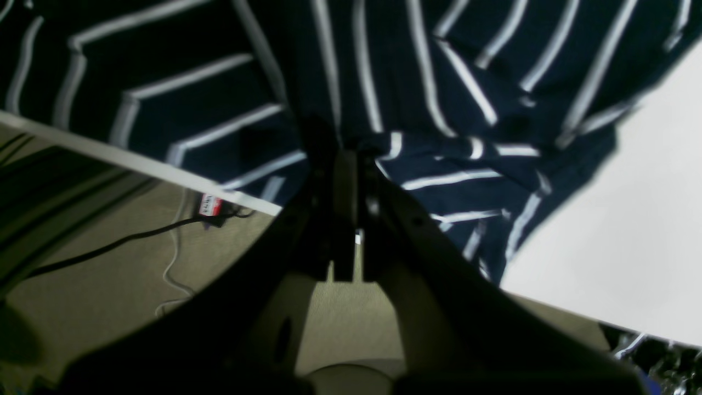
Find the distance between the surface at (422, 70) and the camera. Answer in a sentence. The picture puts the surface at (422, 70) at a depth of 5 in.
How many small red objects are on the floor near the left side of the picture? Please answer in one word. One
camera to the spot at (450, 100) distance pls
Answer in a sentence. The depth of the spot at (450, 100) is 6 in.
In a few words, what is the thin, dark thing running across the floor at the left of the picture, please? A black cable
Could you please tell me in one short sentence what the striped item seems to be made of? It seems to be made of soft fabric.
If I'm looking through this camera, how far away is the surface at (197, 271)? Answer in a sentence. The picture puts the surface at (197, 271) at a depth of 42 in.
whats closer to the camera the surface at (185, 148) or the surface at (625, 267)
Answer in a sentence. In this photo, of the surface at (185, 148) and the surface at (625, 267), the one closer to the camera is the surface at (185, 148).
